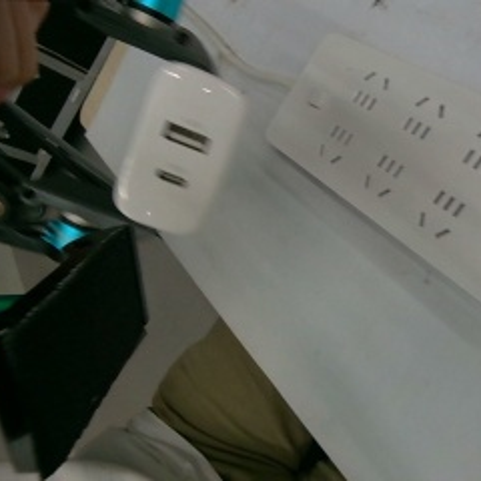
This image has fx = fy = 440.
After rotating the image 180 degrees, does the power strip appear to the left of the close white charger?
yes

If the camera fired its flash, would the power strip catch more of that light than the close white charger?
no

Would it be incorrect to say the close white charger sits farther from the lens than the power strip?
yes

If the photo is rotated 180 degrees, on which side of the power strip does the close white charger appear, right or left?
right

